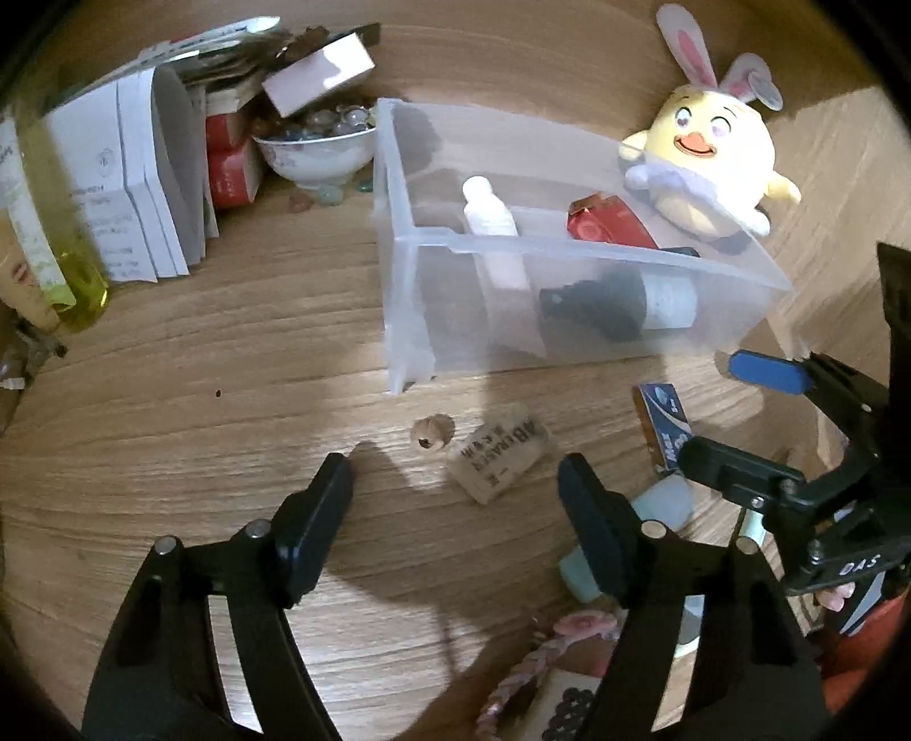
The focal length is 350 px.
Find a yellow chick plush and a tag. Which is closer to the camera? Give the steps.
Yellow chick plush: at (706, 129), depth ≈ 21.1 cm
Tag: at (504, 446), depth ≈ 12.8 cm
Comparison: 12.8 < 21.1
Answer: tag
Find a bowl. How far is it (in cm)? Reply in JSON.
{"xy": [311, 163], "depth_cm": 18.9}
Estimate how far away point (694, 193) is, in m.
0.234
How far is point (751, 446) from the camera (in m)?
0.159
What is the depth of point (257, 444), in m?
0.122
